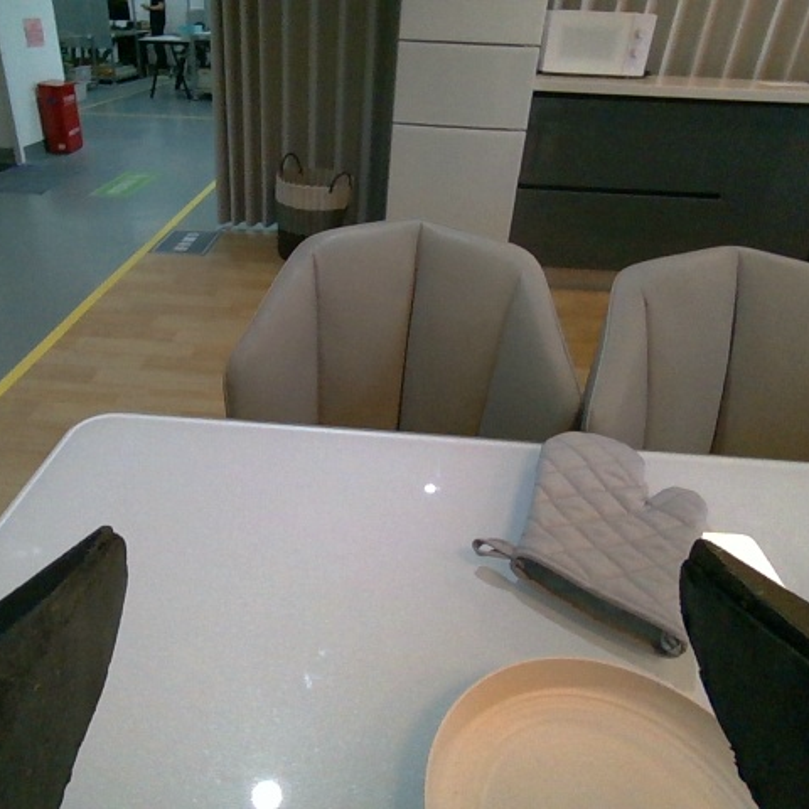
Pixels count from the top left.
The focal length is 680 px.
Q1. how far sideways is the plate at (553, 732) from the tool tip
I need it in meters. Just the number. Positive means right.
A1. 0.136

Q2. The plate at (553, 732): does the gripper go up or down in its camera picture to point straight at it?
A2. down

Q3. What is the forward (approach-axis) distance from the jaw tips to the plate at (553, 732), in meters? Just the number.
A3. 0.204

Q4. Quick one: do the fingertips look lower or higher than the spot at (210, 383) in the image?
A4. lower

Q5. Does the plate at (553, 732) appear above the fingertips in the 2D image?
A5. no

